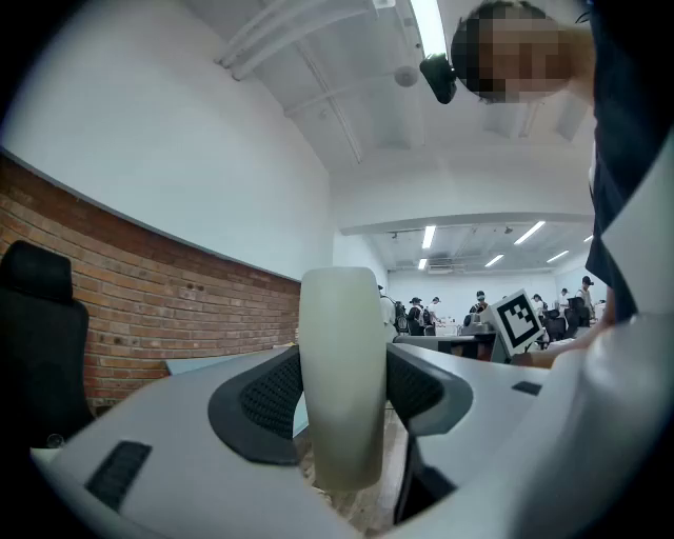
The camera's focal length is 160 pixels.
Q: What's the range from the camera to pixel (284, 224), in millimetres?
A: ~1361 mm
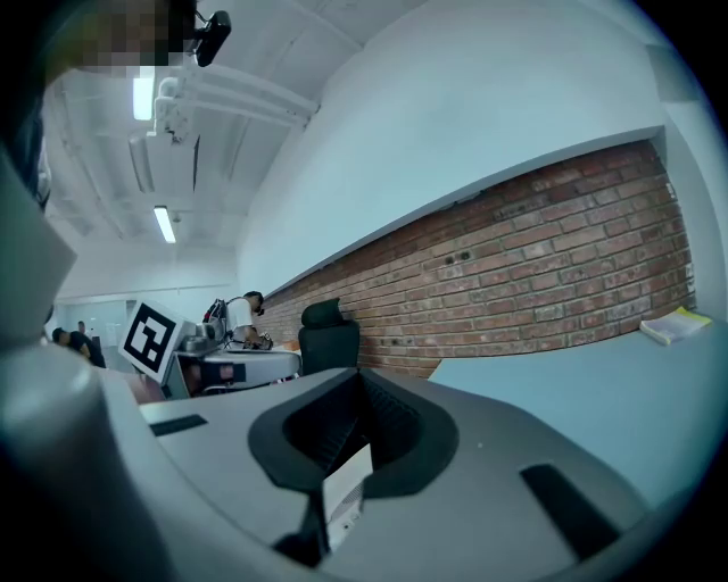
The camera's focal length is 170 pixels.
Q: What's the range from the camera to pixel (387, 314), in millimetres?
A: ~953 mm
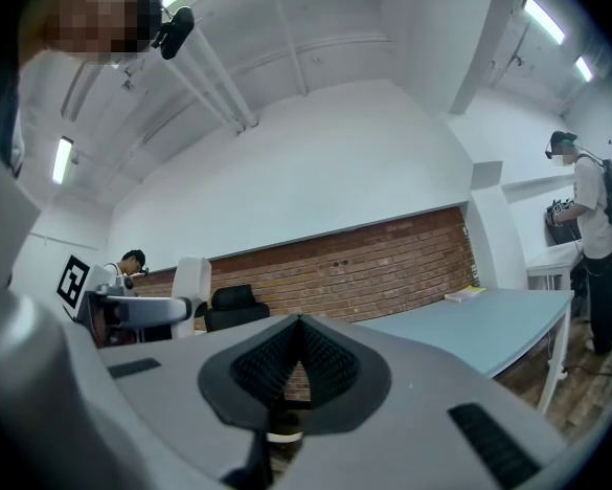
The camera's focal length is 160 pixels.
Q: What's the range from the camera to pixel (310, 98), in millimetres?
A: ~1349 mm
